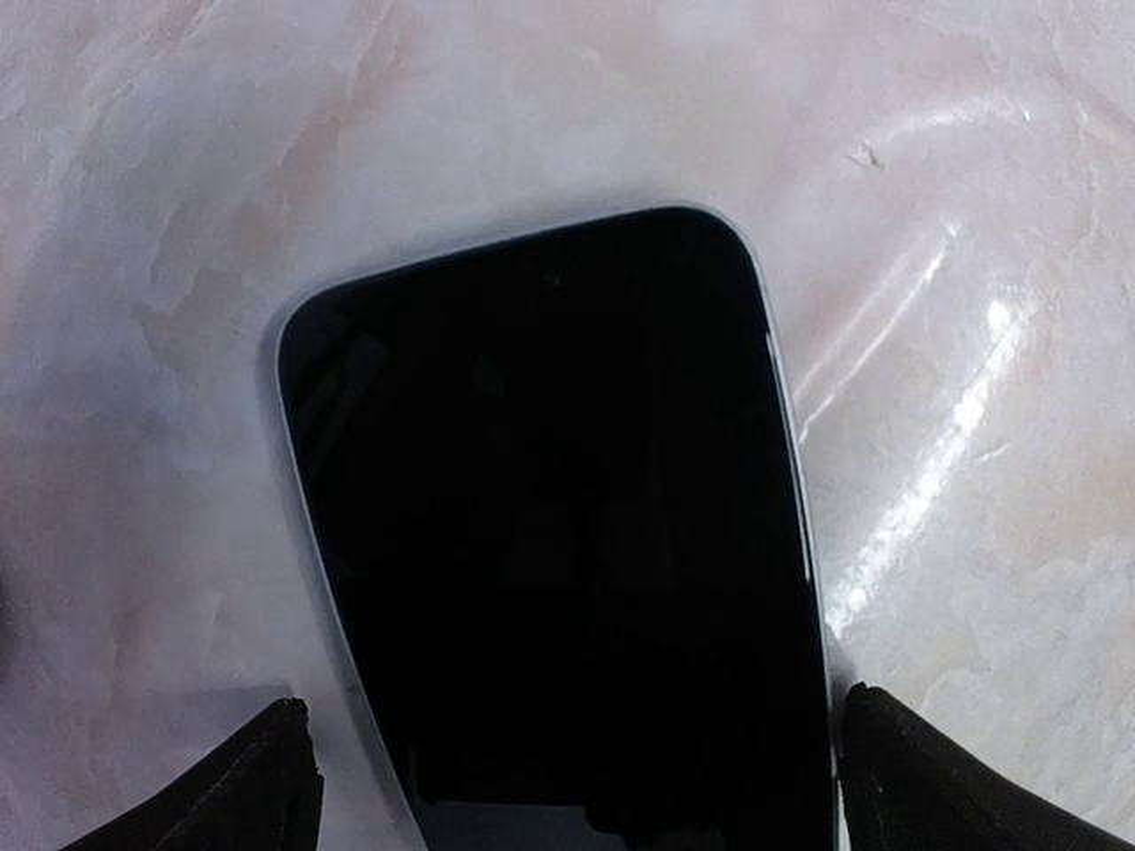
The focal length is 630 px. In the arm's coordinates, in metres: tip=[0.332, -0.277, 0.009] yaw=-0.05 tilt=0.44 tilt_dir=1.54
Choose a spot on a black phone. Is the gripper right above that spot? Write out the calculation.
Black phone: pixel (541, 438)
Where the gripper would land: (577, 736)
Offset right in the picture ≈ -0.004 m
Offset up in the picture ≈ 0.049 m
Picture right, in the arm's axes = (cos(yaw), sin(yaw)) = (cos(-0.05), sin(-0.05)) = (0.999, -0.050)
Picture up, in the arm's axes = (-sin(yaw), cos(yaw)) = (0.050, 0.999)
Move = offset right · picture right + offset up · picture up = -0.004 · (0.999, -0.050) + 0.049 · (0.050, 0.999) = (-0.002, 0.049) m
Target = tip + move = (0.332, -0.277) + (-0.002, 0.049) = (0.330, -0.228) m
Length of the move = √((-0.002)² + 0.049²) = 0.049 m
Lined up (within 0.02 m)? 0.049 ≥ 0.02, so no
